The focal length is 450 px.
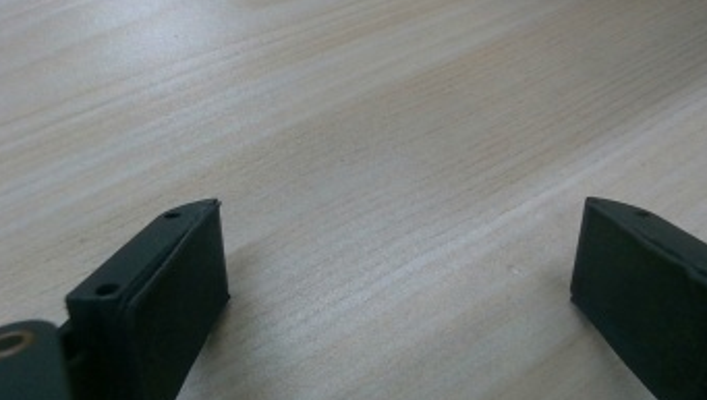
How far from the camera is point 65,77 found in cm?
14.1

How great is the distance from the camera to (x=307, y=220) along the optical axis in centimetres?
11.6

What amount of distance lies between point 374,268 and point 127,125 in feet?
0.274

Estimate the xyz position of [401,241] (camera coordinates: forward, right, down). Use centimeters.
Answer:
(11.3, 1.2, 1.0)

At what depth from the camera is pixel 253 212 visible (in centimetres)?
11.8

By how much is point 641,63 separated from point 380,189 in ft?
0.322

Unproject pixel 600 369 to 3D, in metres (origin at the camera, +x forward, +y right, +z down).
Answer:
(0.100, 0.056, 0.038)

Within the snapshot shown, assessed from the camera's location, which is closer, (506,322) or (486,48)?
(506,322)

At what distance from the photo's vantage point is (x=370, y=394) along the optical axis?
0.318ft

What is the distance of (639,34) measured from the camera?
0.148 meters

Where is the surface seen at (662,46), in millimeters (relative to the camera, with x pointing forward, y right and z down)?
(146, 103, -51)

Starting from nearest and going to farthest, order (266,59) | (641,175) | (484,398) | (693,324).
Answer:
(693,324), (484,398), (641,175), (266,59)

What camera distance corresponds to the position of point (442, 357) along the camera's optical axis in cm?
10.1

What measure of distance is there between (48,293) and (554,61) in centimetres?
15.7

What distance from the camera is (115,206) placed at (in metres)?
0.120

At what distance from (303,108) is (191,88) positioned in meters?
0.036

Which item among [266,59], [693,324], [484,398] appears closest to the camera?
[693,324]

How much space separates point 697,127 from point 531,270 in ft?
0.239

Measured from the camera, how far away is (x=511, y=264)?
0.111m

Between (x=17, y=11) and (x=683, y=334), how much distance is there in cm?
20.5

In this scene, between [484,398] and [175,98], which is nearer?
[484,398]

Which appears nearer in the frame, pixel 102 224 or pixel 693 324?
pixel 693 324

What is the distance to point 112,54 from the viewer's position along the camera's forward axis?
146 millimetres
